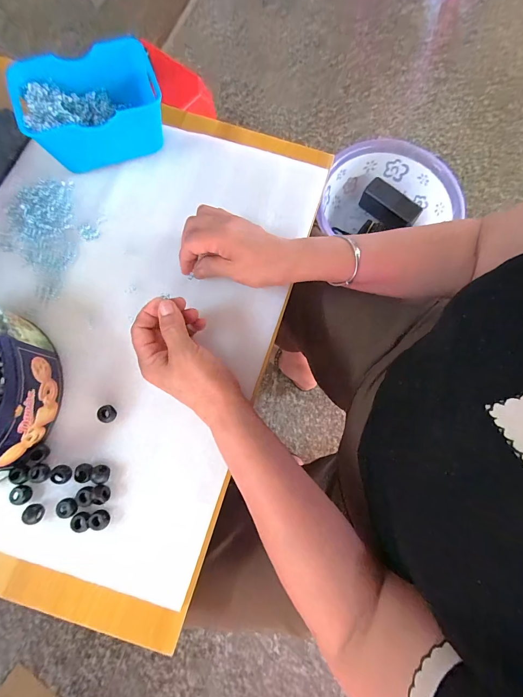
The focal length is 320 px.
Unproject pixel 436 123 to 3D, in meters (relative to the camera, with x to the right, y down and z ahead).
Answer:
(0.605, -0.769, 1.102)

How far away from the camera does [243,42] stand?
1176 millimetres

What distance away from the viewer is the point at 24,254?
0.375 meters

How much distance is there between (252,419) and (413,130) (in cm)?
126.2

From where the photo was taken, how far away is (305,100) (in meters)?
1.142

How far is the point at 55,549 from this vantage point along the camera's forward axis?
11.60 inches

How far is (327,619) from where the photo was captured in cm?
23.5

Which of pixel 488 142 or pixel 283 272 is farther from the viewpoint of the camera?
pixel 488 142

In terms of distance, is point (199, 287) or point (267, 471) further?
point (199, 287)

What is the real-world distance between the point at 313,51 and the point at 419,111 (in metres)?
0.447

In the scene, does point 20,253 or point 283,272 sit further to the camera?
point 20,253

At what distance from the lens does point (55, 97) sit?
1.237 ft

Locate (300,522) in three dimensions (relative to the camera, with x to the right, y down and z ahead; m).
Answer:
(0.034, 0.152, 0.267)

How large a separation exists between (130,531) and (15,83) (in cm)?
49.3

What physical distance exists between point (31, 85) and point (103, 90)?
2.93 inches

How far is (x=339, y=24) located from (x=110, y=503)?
1748 millimetres

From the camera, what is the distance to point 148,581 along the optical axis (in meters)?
0.289

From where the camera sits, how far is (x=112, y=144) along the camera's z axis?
0.386m

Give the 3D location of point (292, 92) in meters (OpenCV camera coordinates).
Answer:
(0.110, -0.882, 1.132)

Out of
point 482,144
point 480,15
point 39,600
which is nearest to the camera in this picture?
point 39,600

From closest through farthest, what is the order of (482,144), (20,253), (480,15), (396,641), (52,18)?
(396,641)
(20,253)
(482,144)
(480,15)
(52,18)

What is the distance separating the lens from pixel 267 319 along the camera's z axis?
0.374 m

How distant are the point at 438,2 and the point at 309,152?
1.413m
